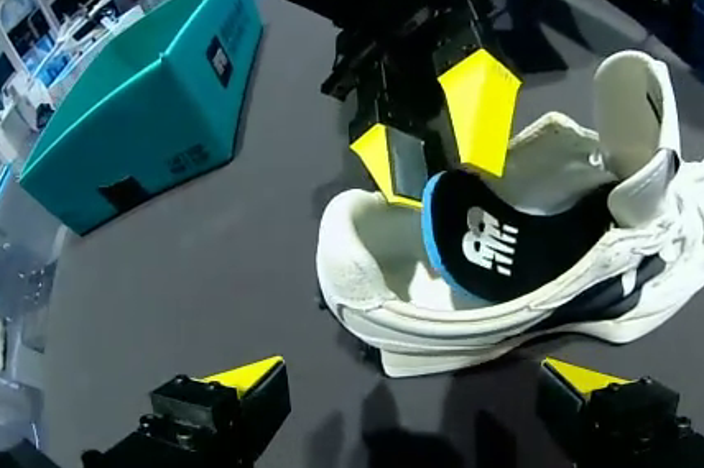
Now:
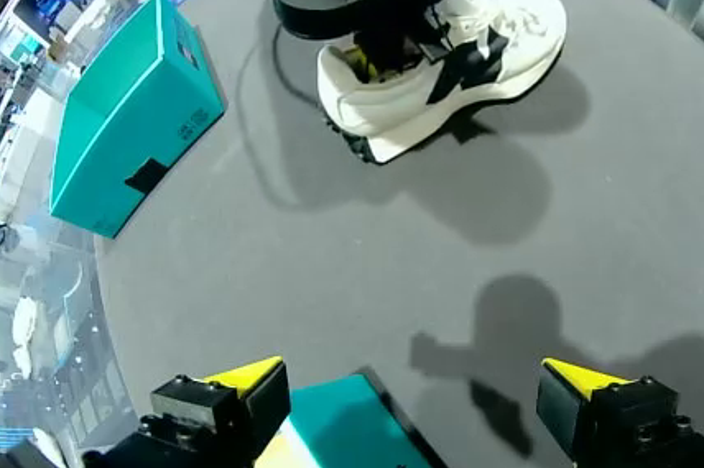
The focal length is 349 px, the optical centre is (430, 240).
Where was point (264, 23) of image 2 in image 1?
[331, 56]
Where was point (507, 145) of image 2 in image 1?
hidden
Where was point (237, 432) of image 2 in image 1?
on the gripper
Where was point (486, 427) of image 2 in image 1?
out of view
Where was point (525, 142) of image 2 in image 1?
hidden
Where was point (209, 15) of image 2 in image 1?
[286, 18]
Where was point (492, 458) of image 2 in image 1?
out of view
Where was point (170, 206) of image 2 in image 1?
[134, 246]
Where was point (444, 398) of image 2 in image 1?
out of view
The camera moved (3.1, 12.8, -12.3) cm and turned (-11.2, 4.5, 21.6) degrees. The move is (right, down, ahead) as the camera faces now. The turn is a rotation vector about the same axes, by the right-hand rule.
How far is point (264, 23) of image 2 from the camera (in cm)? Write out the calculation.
Match in image 1: (331, 56)
Lens distortion: too large to triangulate
Depth by eye ~ 46.1 cm
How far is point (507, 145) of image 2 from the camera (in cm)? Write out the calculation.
Match in image 1: hidden, so can't triangulate
Depth by eye ~ 32.9 cm
